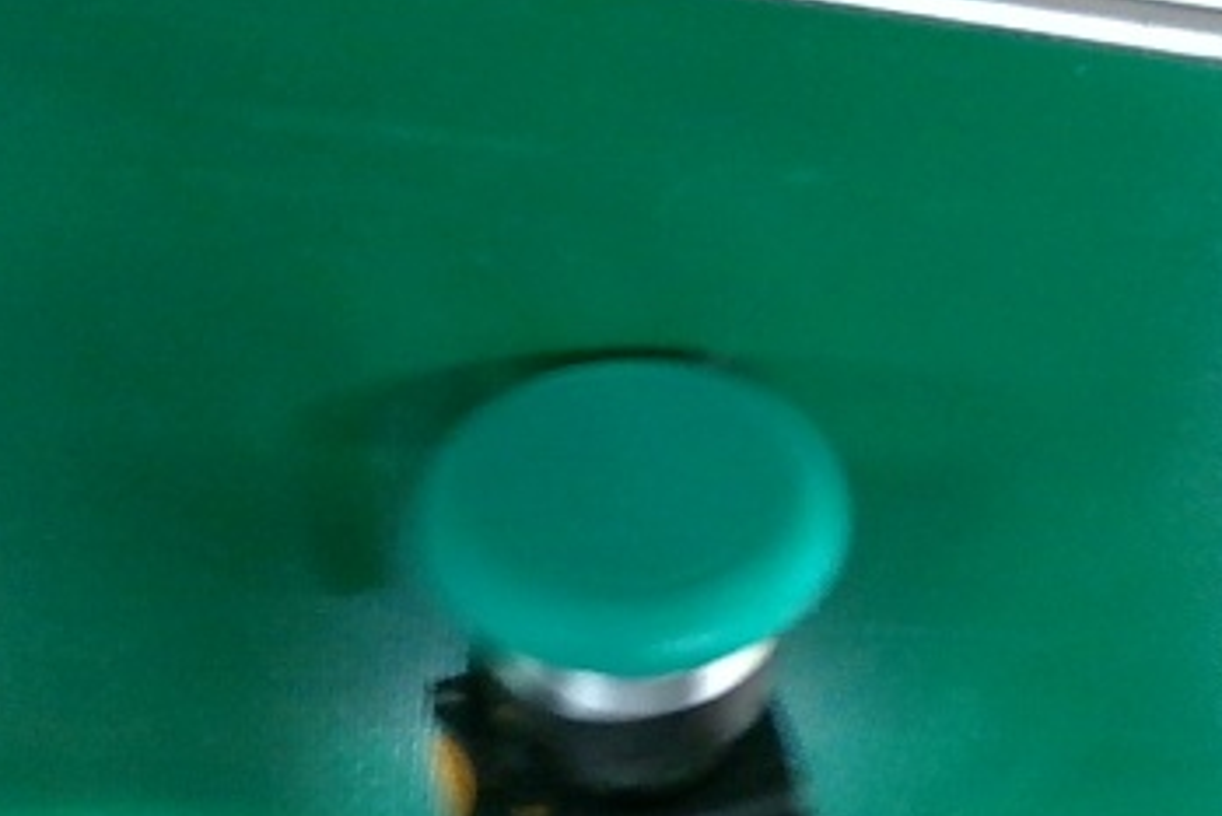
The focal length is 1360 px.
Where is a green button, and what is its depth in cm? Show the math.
Location: (628, 513)
Endpoints: (414, 518), (849, 518)
Size in pixels = 849 − 414 = 435 px
Physical size ≈ 4.2 cm
Depth = focal length × physical size ÷ size in pixels = 1360 × 4.2 ÷ 435 = 13.1 cm
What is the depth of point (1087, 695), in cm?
17.7
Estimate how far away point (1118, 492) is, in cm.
15.6
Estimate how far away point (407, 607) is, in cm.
15.3
